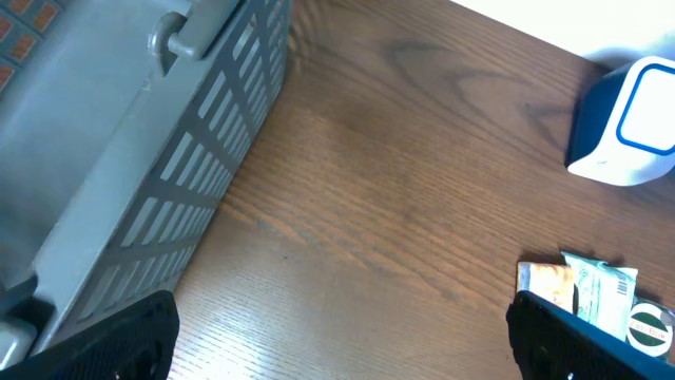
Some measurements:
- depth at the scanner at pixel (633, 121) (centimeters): 36
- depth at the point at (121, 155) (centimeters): 13
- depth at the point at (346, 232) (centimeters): 38
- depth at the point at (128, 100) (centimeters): 36
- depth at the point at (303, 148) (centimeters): 39
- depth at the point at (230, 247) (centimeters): 37
